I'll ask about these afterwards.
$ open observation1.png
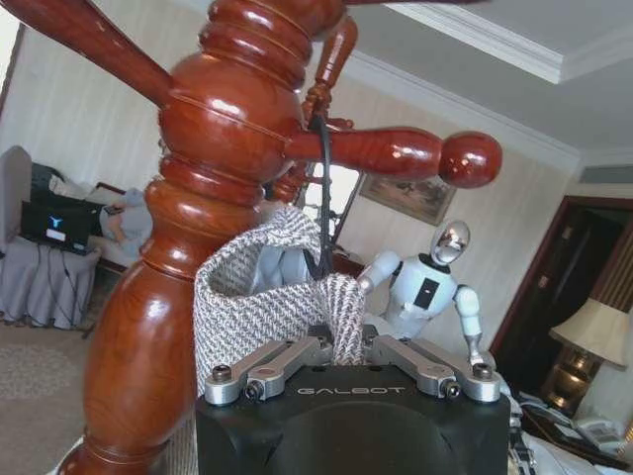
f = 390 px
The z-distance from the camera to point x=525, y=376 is 3.60 m.
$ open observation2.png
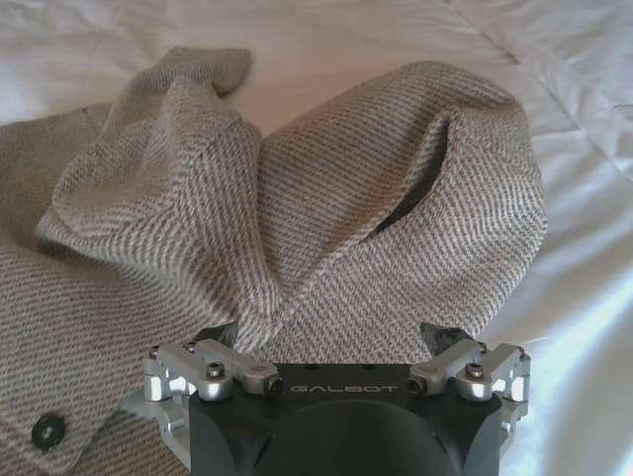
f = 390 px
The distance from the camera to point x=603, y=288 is 0.28 m.
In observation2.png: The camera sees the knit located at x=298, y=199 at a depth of 0.28 m.
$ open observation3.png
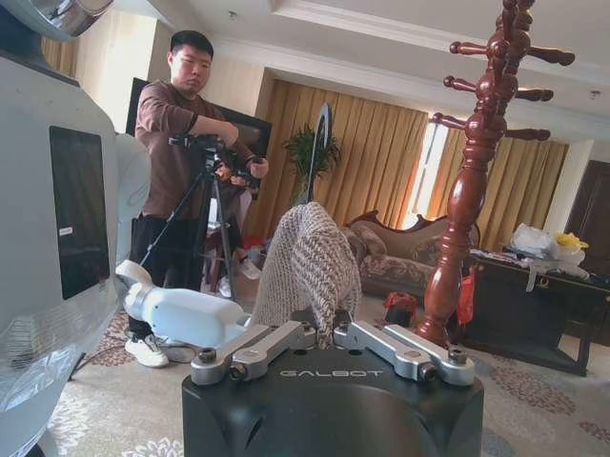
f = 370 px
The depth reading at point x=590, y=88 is 3.35 m.
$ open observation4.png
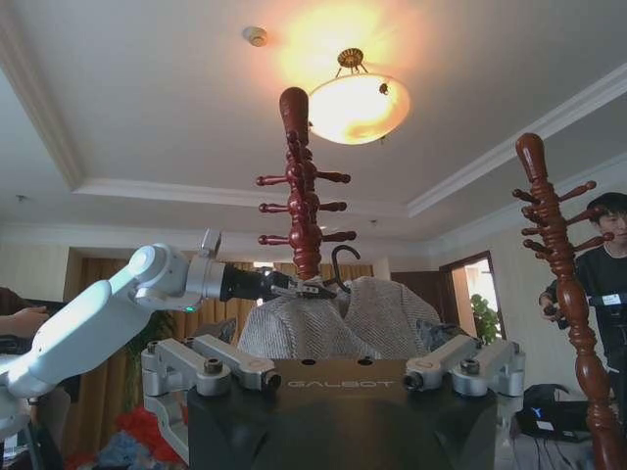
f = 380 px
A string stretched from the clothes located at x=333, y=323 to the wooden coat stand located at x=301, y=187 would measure 0.45 m.
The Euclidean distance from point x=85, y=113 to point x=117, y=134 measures 0.28 m.
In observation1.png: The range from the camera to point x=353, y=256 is 3.51 m.
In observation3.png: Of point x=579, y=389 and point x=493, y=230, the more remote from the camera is point x=493, y=230.
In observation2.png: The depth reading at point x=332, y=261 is 0.27 m.
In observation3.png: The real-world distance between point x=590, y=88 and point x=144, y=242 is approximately 3.96 m.
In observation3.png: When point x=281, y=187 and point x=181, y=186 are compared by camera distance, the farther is point x=281, y=187.
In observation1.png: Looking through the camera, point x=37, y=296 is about 2.19 m away.
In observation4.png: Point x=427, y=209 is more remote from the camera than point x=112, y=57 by 2.13 m.
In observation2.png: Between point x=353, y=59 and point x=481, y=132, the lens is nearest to point x=481, y=132.
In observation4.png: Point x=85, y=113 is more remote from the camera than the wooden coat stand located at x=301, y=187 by 1.51 m.
